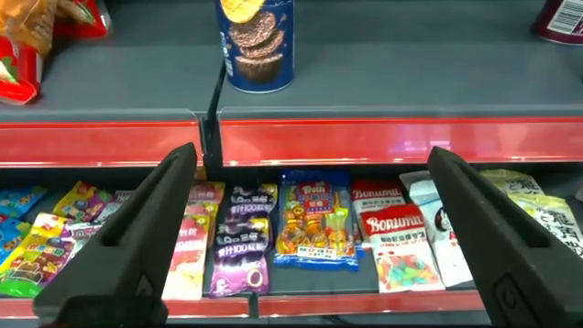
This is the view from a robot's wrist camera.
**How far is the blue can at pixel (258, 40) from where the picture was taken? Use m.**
0.244 m

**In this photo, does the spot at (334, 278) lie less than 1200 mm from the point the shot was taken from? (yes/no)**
Yes

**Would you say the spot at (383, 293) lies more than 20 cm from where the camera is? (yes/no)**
Yes

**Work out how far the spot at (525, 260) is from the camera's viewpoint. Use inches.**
2.9 in

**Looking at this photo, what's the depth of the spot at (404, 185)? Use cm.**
69.2 cm

